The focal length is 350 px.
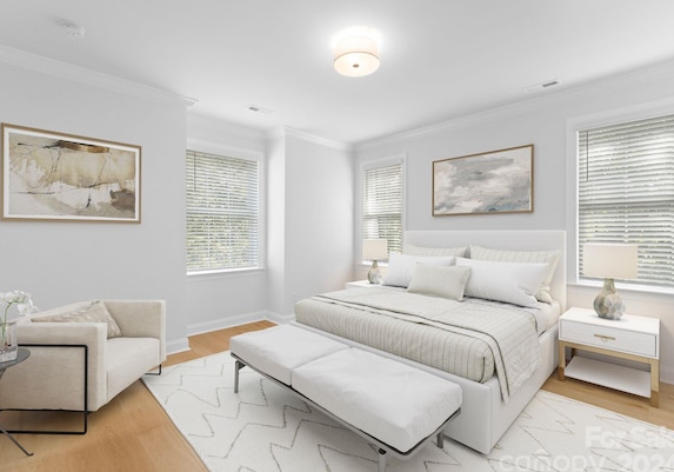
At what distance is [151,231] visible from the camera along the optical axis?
3.49 meters

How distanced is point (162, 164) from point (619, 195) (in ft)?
14.5

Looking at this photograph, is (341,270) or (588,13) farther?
(341,270)

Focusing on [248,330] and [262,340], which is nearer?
[262,340]

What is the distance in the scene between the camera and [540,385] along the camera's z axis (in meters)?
2.87

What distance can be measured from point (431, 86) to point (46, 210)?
141 inches

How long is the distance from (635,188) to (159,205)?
14.8ft

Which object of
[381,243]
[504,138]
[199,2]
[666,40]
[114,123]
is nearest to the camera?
[199,2]

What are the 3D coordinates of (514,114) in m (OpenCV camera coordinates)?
(1.96, -1.34, 3.89)

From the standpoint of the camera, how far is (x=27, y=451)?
200cm

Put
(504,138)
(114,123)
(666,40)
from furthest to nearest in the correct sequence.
(504,138) → (114,123) → (666,40)

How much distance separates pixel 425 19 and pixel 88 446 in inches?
133

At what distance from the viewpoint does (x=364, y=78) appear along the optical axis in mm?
3194

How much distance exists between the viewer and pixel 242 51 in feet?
8.83

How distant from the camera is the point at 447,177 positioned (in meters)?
4.48

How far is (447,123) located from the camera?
442 cm

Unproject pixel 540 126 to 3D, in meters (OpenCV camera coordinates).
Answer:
(2.14, -1.16, 3.71)

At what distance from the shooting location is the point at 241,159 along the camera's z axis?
4771mm

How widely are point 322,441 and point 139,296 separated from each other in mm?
2351

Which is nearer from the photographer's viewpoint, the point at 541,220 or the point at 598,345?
the point at 598,345

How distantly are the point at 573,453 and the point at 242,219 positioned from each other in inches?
163

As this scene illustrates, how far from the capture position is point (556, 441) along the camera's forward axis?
7.14ft

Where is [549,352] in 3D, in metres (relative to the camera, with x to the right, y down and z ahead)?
(1.82, 0.99, 3.04)
